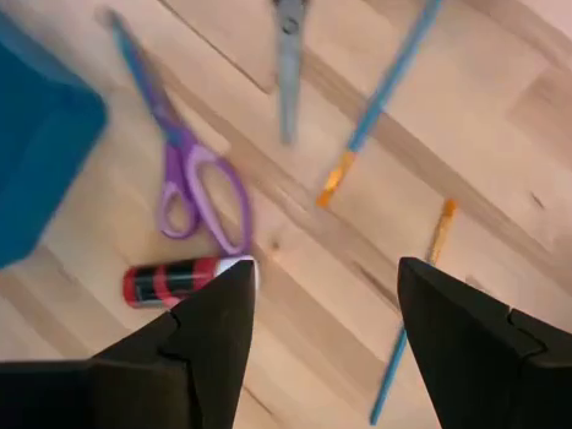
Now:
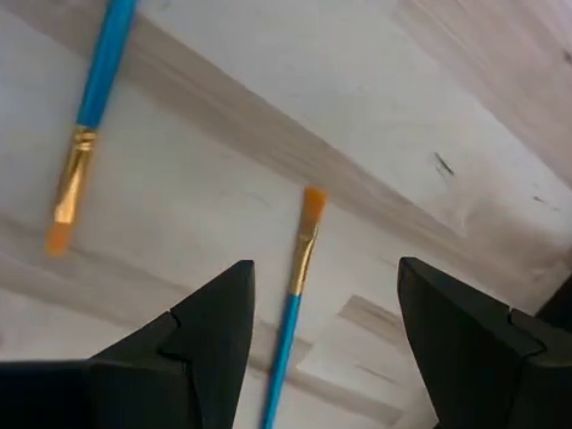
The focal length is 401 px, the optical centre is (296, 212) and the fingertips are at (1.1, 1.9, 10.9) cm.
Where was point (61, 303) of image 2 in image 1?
[314, 236]
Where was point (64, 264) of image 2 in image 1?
[321, 214]
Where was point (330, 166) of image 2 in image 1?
[461, 188]
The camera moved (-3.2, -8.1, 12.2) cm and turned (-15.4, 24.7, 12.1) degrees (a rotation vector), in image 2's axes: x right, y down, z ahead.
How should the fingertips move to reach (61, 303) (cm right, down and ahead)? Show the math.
Same point in image 1: (314, 236)
Lens distortion: small
With the camera's turn undone = (314, 236) rotated by (15.4, -24.7, -12.1) degrees = (125, 139)
Shift in y = 139 - 303 = -164 px
Pixels from centre = 139 - 212 = -73 px
Depth = (focal length × move down - pixels from centre × move ahead) / shift = (401 × (-8.1) - (-73) × 12.2) / (-164) = (-3248.1 - (-890.6)) / (-164) = -2357.5 / (-164) = 14.4 cm
Right of the camera = (x - centre x) × depth / focal length = (61 - 296) × 14.4 / 401 = -8.4 cm
Down from the camera = (y - centre y) × depth / focal length = (303 - 212) × 14.4 / 401 = 3.3 cm
Offset = (right, down, depth) - fingertips = (-8.4, 3.3, 14.4) - (1.1, 1.9, 10.9) = (-9.5, 1.4, 3.5) cm
Between the fingers? no
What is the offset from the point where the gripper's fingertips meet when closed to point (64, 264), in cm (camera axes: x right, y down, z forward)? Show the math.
Same point in image 1: (321, 214)
Lens distortion: small
With the camera's turn undone = (321, 214) rotated by (15.4, -24.7, -12.1) degrees = (126, 113)
Shift in y = 113 - 264 = -151 px
Pixels from centre = 113 - 212 = -99 px
Depth = (focal length × move down - pixels from centre × move ahead) / shift = (401 × (-8.1) - (-99) × 12.2) / (-151) = (-3248.1 - (-1207.8)) / (-151) = -2040.3 / (-151) = 13.5 cm
Right of the camera = (x - centre x) × depth / focal length = (64 - 296) × 13.5 / 401 = -7.8 cm
Down from the camera = (y - centre y) × depth / focal length = (264 - 212) × 13.5 / 401 = 1.8 cm
Offset = (right, down, depth) - fingertips = (-7.8, 1.8, 13.5) - (1.1, 1.9, 10.9) = (-8.9, -0.1, 2.6) cm
Between the fingers? no
